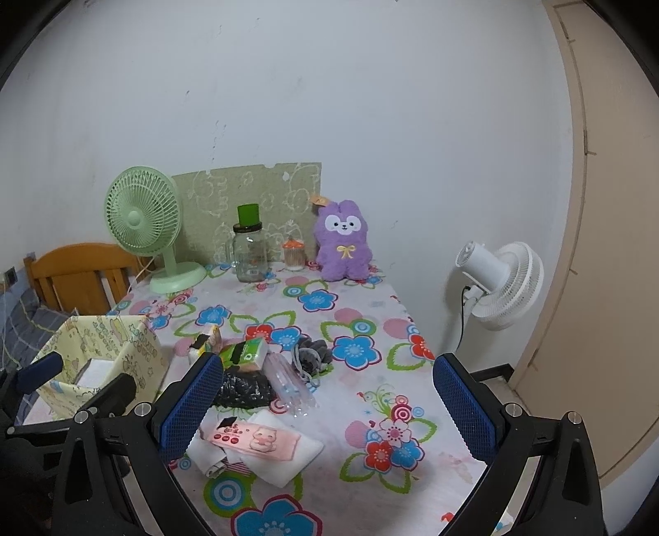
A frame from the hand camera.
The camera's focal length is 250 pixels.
Measured from the camera, pixel (224, 456) is 20 centimeters away.
Pixel (377, 78) has a depth from the camera of 53 centimeters.
The vector from pixel (377, 78) to pixel (280, 222) has a length of 51 centimeters.
Relative to the camera, pixel (190, 269) sits at a depth of 63 centimeters.
The range from the camera to pixel (234, 335) is 42 centimeters.
